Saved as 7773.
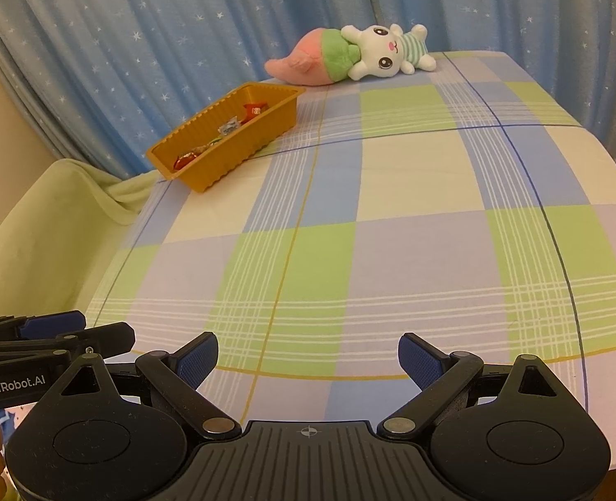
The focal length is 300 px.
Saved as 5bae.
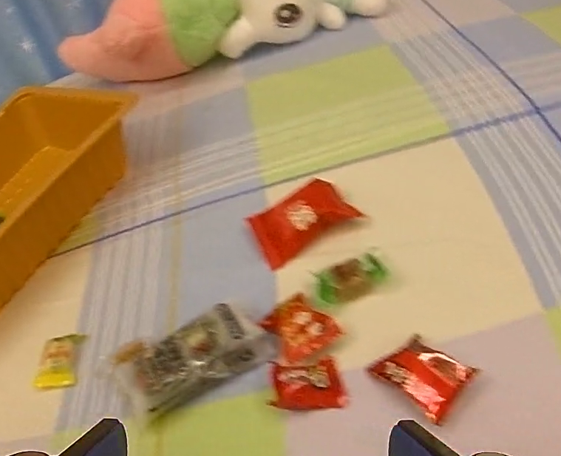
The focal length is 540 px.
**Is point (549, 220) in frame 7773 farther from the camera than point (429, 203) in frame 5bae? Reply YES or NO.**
NO

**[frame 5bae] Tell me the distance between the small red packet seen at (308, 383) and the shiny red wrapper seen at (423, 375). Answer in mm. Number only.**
56

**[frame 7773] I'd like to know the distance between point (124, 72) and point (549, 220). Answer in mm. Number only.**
1308

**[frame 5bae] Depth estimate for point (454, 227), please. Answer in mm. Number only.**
331

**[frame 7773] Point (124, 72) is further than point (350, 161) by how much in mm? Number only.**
461

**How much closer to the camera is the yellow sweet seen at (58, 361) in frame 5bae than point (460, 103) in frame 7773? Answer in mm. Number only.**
99

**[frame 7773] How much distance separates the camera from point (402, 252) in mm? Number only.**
295

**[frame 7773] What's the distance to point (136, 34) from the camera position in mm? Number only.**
698

